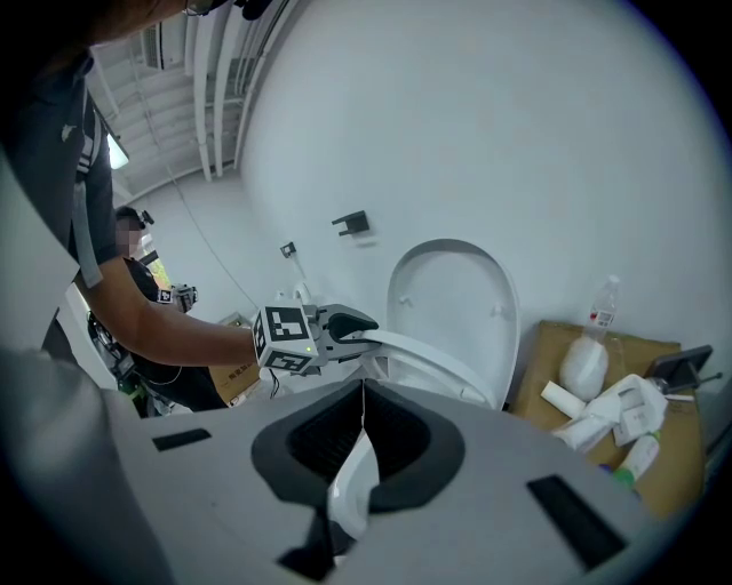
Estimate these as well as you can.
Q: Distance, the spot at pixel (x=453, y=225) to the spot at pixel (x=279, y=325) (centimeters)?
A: 58.0 centimeters.
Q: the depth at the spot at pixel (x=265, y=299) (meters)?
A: 2.416 meters.
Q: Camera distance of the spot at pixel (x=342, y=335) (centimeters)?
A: 32.6 centimeters.
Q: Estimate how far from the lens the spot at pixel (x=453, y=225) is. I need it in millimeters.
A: 523 millimeters.
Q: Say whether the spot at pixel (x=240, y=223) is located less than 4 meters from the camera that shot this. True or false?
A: True.
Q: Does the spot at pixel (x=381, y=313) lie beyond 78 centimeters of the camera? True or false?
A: True.
